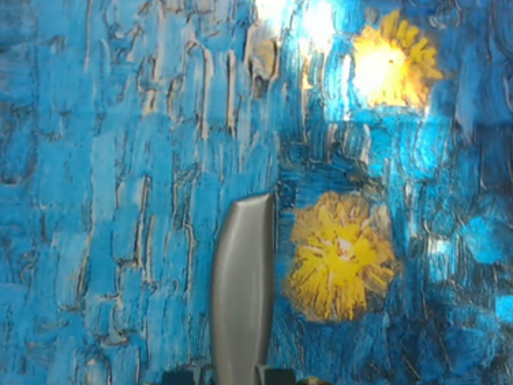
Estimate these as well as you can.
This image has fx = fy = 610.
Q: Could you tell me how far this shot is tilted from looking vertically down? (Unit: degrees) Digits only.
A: 1
